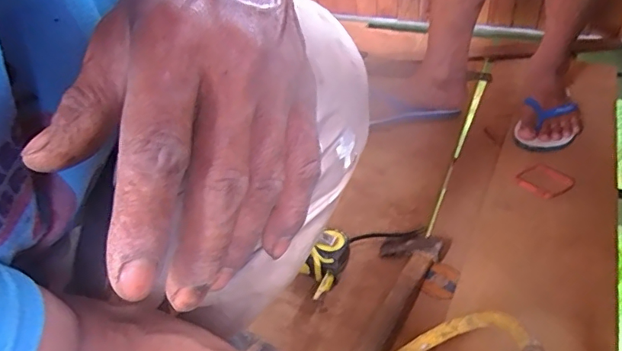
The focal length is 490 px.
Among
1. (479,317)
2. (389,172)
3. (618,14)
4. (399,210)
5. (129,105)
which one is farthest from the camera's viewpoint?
(618,14)

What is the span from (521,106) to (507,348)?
597 millimetres

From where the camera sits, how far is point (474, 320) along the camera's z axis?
1.412 ft

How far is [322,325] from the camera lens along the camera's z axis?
0.64 metres

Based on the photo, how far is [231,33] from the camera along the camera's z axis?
0.18 metres

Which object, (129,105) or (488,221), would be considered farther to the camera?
(488,221)

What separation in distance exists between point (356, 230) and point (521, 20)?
34.77 inches

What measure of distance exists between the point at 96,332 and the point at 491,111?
95.5cm

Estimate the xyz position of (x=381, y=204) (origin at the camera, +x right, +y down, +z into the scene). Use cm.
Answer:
(11.9, 4.8, 83.0)

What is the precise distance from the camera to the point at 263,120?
191 mm

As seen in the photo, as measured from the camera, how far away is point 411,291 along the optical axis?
65.9 cm

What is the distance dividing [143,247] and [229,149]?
44 mm

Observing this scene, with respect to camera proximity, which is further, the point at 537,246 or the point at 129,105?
the point at 537,246

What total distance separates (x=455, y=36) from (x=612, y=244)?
45.0 cm

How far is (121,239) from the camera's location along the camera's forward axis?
0.16 metres

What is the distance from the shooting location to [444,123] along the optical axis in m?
1.01

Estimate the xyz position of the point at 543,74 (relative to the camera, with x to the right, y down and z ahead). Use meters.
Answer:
(0.462, -0.200, 0.974)

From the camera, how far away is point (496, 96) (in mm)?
1074

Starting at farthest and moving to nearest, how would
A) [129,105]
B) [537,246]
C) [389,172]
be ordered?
[389,172], [537,246], [129,105]

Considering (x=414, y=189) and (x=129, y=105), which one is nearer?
(x=129, y=105)

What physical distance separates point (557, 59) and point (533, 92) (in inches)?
3.07

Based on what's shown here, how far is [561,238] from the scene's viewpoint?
730 millimetres

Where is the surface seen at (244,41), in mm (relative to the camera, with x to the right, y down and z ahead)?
(-24, -49, 180)
